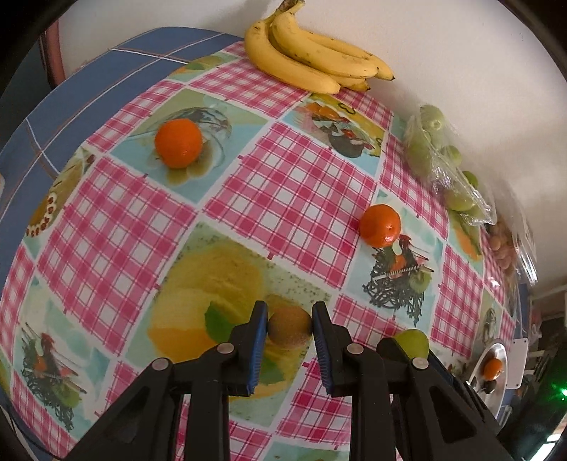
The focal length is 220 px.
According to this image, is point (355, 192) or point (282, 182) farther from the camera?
point (355, 192)

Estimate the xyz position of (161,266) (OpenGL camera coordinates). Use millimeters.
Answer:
(-87, -12, -133)

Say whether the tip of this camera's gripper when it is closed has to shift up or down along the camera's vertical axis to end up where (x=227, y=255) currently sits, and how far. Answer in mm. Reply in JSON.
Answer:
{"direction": "up", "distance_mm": 31}

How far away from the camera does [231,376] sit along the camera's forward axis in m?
0.066

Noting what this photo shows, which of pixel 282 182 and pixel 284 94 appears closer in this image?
pixel 282 182

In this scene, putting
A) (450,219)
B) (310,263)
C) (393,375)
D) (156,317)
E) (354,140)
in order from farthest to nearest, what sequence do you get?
(450,219) > (354,140) > (310,263) > (156,317) > (393,375)

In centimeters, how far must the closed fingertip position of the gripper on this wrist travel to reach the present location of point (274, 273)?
3.1

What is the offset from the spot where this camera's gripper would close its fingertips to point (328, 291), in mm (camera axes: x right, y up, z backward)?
(32, 2, -33)

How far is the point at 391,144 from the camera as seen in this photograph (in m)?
0.251

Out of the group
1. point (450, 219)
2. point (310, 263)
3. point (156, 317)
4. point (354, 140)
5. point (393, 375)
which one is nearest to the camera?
point (393, 375)

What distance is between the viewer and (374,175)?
212 mm

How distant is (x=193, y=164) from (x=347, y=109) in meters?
0.218

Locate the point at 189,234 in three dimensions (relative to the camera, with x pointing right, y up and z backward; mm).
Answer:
(-70, 10, -144)

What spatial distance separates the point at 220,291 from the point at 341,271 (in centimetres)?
9.4

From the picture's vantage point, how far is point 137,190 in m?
0.139

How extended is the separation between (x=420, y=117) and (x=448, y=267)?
19.5 centimetres

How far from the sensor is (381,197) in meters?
0.206

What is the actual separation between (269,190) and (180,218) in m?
0.074

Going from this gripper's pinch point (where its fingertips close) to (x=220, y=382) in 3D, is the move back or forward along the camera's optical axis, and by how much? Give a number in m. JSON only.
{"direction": "back", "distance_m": 0.072}

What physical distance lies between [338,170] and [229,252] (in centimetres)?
13.1

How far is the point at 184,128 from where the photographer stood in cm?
12.8

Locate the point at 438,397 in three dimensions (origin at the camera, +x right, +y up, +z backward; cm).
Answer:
(5.0, -4.9, -4.7)

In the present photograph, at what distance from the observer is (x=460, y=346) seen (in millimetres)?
193

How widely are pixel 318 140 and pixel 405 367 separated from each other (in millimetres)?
211

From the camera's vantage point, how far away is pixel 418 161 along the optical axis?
0.712 feet

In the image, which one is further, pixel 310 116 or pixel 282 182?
pixel 310 116

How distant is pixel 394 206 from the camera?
0.209m
